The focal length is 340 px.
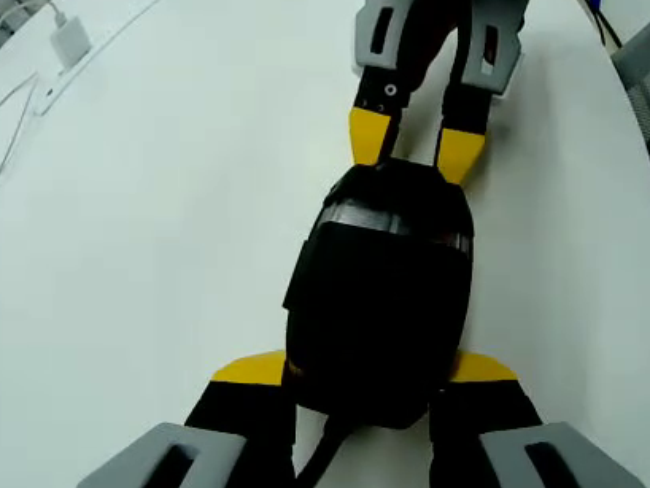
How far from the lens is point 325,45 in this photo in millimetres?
241

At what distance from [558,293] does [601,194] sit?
0.087 metres

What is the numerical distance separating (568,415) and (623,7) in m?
2.945

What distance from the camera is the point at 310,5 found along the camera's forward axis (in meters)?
0.274

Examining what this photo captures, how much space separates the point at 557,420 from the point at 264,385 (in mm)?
144

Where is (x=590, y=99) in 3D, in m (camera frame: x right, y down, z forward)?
(0.229, -0.120, 0.204)

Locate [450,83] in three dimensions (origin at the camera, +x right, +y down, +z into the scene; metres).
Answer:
(0.061, -0.078, 0.143)

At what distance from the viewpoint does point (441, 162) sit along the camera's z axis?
0.152 m

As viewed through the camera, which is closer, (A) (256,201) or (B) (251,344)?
(B) (251,344)

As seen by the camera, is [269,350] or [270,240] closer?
[269,350]

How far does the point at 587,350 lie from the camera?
0.135m

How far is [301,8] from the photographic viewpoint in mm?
271

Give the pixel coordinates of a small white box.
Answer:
[69, 42]

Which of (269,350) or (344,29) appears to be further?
(344,29)

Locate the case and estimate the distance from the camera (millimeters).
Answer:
[382,296], 79 millimeters

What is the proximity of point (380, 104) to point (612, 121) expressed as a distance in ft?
0.723

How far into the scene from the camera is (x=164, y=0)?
0.321 metres

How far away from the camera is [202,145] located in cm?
20.4

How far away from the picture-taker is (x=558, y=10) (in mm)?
273
